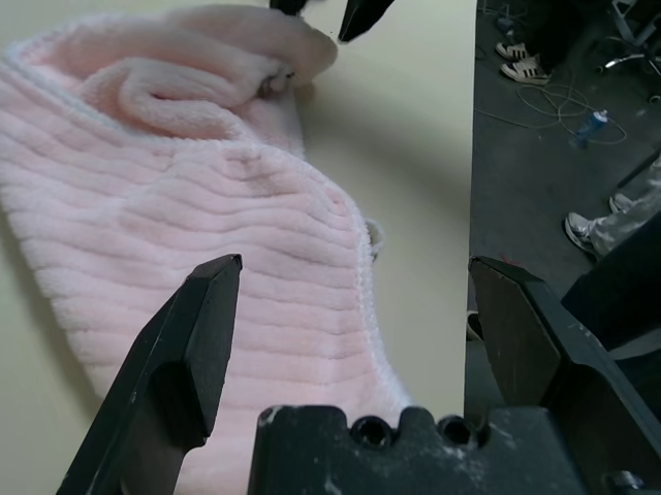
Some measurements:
Depth ordering question: pixel x=280, y=215 in front of pixel x=166, y=429 relative to the camera? -> Nope
Depth ordering question: pixel x=592, y=86 in front of pixel x=544, y=266 relative to the camera? -> Nope
Depth ordering question: pixel x=39, y=109 in front of pixel x=504, y=124 relative to the camera? -> Yep
What distance is pixel x=444, y=145 from the camera at in mm? -> 325 millimeters
How far off is pixel x=544, y=266 from pixel x=39, y=109 in mm? -> 1392 millimeters
How far does pixel x=166, y=429 sit from pixel x=504, y=124 in mm? -> 1896 millimeters
Q: distance between pixel x=444, y=145 and pixel x=592, y=86 in mm? -> 2291 millimeters
